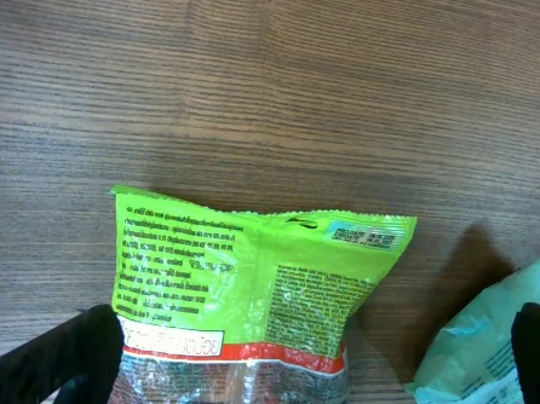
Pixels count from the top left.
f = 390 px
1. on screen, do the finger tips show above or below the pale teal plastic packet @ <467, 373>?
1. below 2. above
2. above
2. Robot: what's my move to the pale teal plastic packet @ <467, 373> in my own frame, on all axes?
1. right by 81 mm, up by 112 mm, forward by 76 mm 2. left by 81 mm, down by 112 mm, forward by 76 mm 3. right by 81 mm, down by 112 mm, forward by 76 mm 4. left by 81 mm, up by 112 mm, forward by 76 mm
3. right by 81 mm, down by 112 mm, forward by 76 mm
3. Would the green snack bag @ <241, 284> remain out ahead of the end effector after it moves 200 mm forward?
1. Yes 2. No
2. No
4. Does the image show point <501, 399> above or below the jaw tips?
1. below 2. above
1. below
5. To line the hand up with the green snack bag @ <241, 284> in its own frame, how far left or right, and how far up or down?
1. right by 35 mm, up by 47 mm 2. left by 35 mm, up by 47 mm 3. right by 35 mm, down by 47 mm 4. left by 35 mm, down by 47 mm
4. left by 35 mm, down by 47 mm
